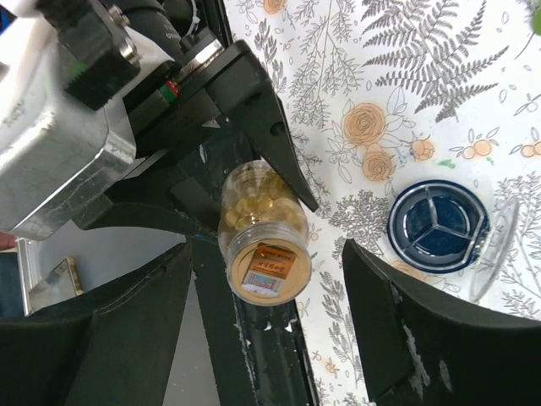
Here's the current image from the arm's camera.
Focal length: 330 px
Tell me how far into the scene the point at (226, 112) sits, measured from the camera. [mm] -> 126
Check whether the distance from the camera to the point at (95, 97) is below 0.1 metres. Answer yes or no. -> yes
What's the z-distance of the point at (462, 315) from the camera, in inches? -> 2.8
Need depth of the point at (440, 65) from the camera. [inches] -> 10.8
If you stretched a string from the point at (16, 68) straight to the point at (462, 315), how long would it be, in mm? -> 110
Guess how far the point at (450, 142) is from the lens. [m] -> 0.270
